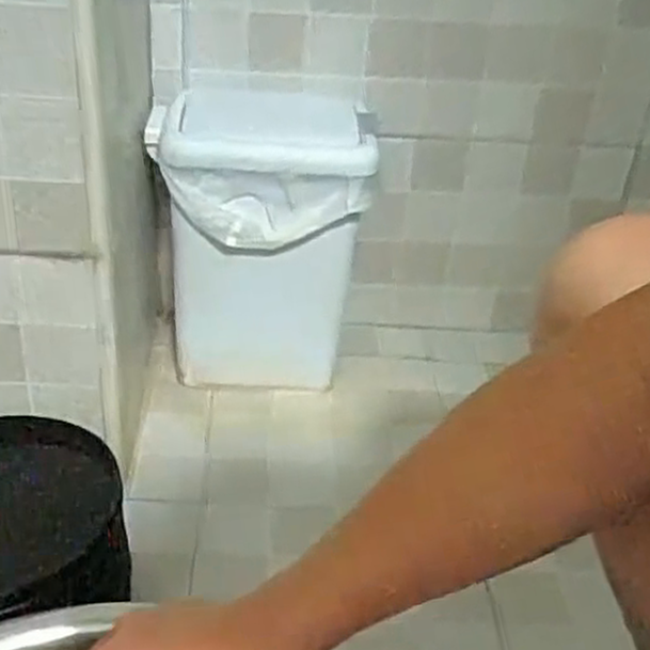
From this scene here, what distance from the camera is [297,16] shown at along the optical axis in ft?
3.387

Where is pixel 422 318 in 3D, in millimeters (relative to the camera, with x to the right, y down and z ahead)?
(145, -10, 1286)

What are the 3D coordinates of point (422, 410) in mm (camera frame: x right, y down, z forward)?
(127, 113, 1126)

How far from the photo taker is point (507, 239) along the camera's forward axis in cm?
126.5

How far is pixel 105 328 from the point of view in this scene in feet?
2.784

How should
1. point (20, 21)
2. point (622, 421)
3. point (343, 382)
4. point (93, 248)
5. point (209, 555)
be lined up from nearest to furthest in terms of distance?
point (622, 421)
point (20, 21)
point (93, 248)
point (209, 555)
point (343, 382)

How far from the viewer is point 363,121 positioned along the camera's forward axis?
108.0 cm

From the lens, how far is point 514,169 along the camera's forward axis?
1.212 metres

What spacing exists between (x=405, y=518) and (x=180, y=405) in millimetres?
661

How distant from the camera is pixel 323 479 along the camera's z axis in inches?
39.79

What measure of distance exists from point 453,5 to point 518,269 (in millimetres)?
394

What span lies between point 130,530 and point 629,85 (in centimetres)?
87.3

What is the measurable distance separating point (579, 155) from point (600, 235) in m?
0.778

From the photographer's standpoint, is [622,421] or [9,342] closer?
[622,421]

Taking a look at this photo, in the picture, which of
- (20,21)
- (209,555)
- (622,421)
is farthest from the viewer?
(209,555)

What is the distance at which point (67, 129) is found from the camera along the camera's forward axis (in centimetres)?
71.9

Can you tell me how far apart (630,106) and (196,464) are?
0.768m

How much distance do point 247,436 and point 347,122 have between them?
440 mm

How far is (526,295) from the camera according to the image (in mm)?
1300

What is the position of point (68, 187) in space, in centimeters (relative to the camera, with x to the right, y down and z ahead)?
(-23.0, -12.4, 74.7)

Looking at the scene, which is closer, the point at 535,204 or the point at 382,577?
the point at 382,577

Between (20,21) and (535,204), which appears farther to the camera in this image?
(535,204)

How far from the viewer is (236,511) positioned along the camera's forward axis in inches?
36.97
